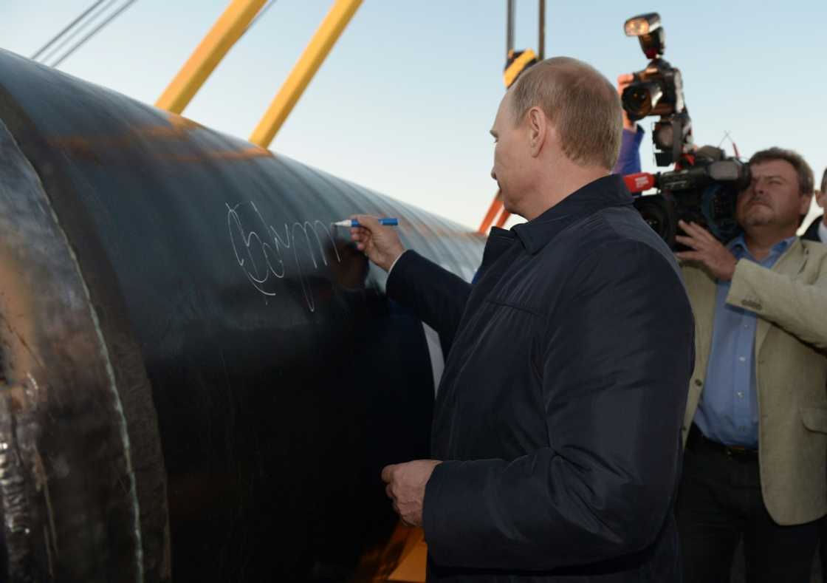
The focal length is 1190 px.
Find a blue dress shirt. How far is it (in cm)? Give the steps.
Location: (732, 364)
Edge pixels: (724, 444), (743, 237)
Size in pixels = sqrt((743 - 724)^2 + (444 - 237)^2) = 208 px
True size: about 46.8 cm
Depth = focal length * true size / size in pixels = 1190 * 46.8 / 208 = 267.8 cm
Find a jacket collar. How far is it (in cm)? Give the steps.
Location: (572, 211)
Edge pixels: (519, 240), (624, 183)
Size in pixels = sqrt((624 - 519)^2 + (240 - 183)^2) = 119 px
True size: about 18.2 cm
Depth = focal length * true size / size in pixels = 1190 * 18.2 / 119 = 182.0 cm
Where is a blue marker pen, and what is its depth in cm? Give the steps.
Location: (357, 223)
Edge pixels: (333, 223), (399, 222)
Size in pixels = sqrt((399 - 333)^2 + (223 - 222)^2) = 66 px
True size: about 13.6 cm
Depth = focal length * true size / size in pixels = 1190 * 13.6 / 66 = 245.2 cm
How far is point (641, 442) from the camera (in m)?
1.601
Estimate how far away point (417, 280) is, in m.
2.386
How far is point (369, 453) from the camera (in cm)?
220.0
